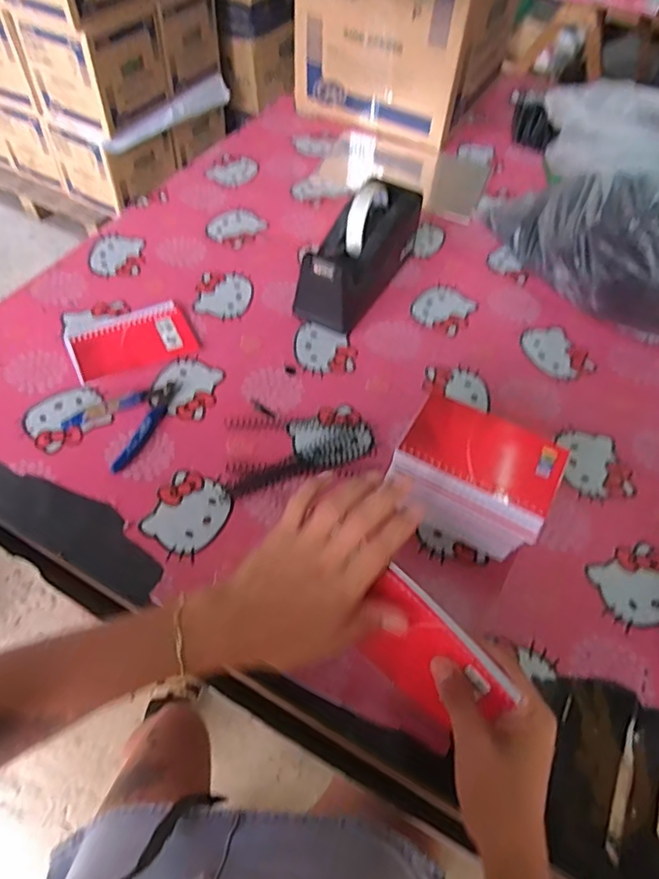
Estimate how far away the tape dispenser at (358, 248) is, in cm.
67.0
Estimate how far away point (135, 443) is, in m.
0.565
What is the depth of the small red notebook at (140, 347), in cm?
62.9
